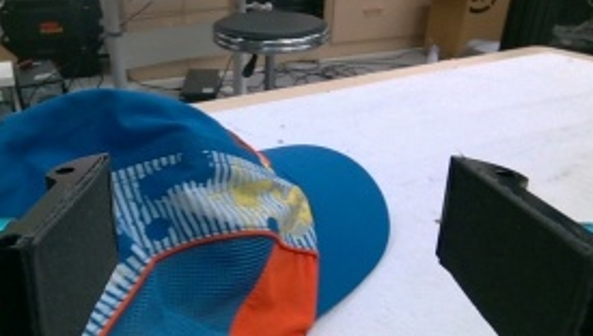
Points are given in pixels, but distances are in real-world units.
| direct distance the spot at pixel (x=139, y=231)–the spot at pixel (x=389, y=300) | 13 cm. |
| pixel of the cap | (x=208, y=259) |
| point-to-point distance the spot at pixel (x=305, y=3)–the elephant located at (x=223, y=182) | Not in view. |
